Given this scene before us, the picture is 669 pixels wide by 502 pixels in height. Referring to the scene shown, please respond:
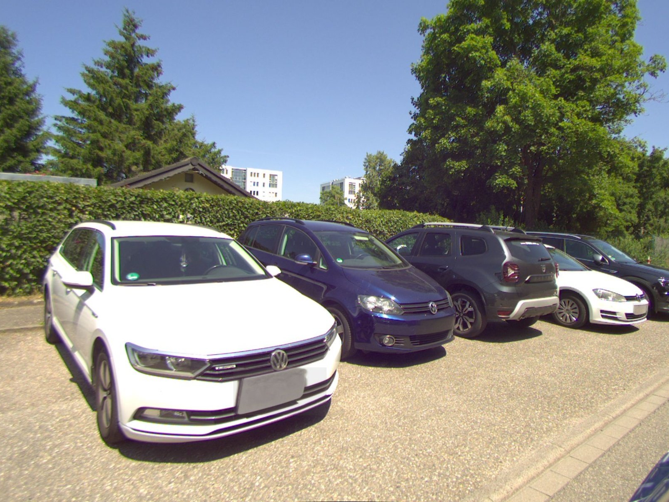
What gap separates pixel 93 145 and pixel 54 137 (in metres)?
2.67

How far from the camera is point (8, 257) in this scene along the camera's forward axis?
6871 millimetres

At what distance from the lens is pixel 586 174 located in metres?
17.9

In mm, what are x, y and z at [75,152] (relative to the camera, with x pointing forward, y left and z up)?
(18801, 11487, 4238)

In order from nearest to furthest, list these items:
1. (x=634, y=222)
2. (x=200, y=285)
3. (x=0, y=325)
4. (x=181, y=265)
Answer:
(x=200, y=285) → (x=181, y=265) → (x=0, y=325) → (x=634, y=222)

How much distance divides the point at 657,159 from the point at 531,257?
193 ft

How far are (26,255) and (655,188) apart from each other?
63.6 m

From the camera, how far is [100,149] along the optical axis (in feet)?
63.3

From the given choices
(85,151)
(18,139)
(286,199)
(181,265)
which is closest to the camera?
(181,265)

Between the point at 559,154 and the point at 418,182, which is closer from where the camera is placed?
the point at 559,154

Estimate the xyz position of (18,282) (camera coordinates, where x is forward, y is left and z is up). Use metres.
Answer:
(7.13, 5.28, -0.50)

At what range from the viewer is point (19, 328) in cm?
542

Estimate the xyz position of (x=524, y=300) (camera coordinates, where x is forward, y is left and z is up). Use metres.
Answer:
(5.80, -2.70, -0.67)

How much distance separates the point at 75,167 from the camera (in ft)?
61.1

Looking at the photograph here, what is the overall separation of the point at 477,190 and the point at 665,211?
4252 cm

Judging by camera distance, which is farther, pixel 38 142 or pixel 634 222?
pixel 634 222

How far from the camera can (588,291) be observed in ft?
23.3

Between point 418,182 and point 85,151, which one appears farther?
point 418,182

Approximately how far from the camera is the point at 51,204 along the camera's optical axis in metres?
7.01

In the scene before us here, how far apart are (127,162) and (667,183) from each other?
63.9 m

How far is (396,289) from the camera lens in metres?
4.72

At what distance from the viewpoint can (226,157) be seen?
30.2m

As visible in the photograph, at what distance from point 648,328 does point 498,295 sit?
159 inches
